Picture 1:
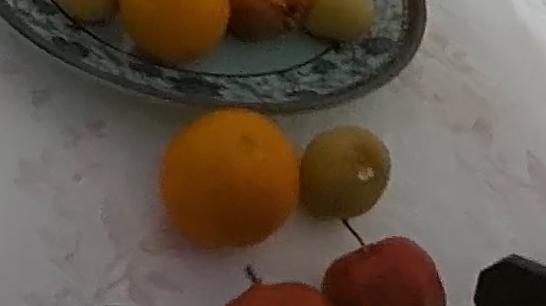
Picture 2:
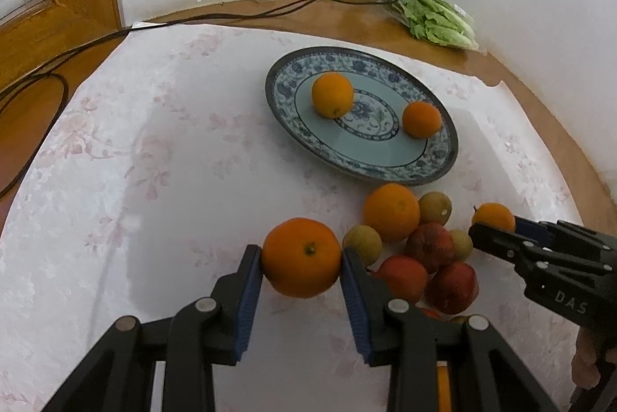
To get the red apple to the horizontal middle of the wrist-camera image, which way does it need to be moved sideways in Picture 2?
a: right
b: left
b: left
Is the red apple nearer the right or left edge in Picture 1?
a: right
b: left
a: right
